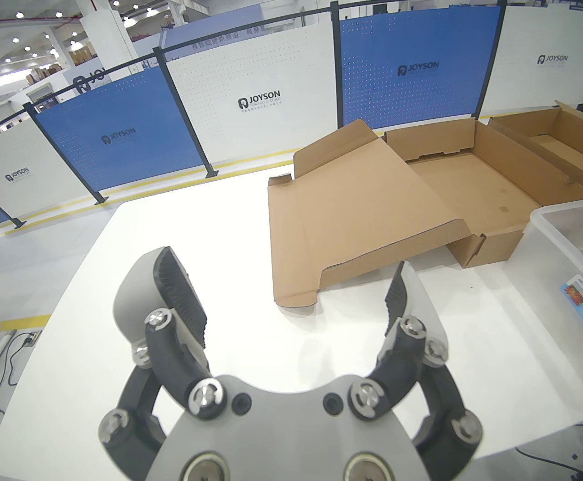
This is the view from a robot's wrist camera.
Q: Checking: how far is pixel (90,112) from my camera right now?
A. 6ft
B. 4ft
A: A
Q: Find the depth of pixel (94,62).
A. 5ft
B. 7ft
A: B
Q: Is it the case that pixel (483,442) lies farther from the camera than pixel (358,199)?
A. No
B. Yes
A: A
